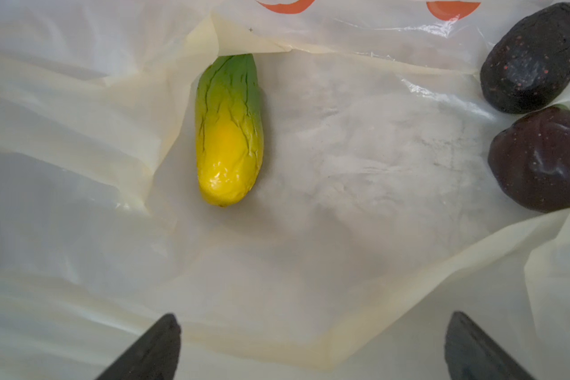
From the hand's current position, the green-and-yellow fruit is to the left.
Along the gripper's pointing direction, the green-and-yellow fruit lies ahead of the fingertips by 0.14 m.
